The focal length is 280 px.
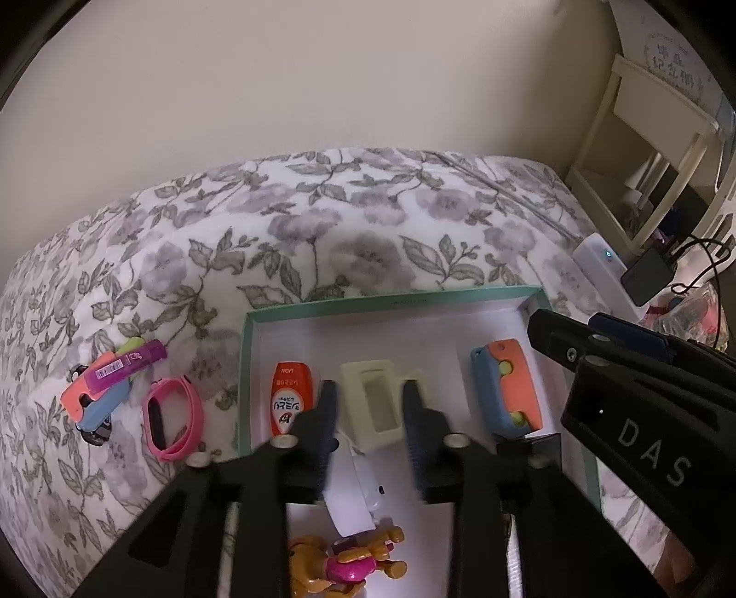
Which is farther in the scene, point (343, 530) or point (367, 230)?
point (367, 230)

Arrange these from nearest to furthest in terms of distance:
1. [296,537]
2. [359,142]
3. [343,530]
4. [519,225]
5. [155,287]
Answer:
[343,530], [296,537], [155,287], [519,225], [359,142]

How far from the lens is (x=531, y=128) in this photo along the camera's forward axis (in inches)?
13.18

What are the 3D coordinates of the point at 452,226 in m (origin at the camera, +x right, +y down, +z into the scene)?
(0.089, -0.093, 0.273)

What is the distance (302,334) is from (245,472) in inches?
5.79

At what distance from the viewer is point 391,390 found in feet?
0.531

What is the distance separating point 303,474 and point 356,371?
0.099 m

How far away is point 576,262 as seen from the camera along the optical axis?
26.5 cm

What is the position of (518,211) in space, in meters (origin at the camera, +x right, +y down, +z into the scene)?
(0.186, -0.128, 0.294)

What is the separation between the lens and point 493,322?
217 mm

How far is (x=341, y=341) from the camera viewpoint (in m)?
0.205

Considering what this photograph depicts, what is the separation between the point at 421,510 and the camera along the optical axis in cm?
14.9

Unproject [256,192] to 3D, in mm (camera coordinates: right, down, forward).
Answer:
(-129, -145, 291)

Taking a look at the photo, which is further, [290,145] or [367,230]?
[290,145]

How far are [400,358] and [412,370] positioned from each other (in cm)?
1.2

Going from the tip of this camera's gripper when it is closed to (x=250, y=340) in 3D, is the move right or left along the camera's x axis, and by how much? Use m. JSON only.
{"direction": "left", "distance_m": 0.080}

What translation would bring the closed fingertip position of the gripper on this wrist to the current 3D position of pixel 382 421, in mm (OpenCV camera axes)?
(9, 25, 22)

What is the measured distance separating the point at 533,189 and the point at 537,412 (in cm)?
32.6

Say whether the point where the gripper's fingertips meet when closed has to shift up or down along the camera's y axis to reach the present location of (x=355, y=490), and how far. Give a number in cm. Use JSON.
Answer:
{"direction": "down", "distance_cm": 4.9}

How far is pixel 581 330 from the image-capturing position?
8.7 cm

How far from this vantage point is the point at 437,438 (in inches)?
3.06

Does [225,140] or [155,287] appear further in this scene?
[225,140]

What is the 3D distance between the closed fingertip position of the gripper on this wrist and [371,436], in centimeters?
3.5

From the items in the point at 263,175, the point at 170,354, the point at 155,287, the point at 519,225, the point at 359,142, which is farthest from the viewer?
the point at 359,142

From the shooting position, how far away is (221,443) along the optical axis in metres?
0.167

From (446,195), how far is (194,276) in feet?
0.929

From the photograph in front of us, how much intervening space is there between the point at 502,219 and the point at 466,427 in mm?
233
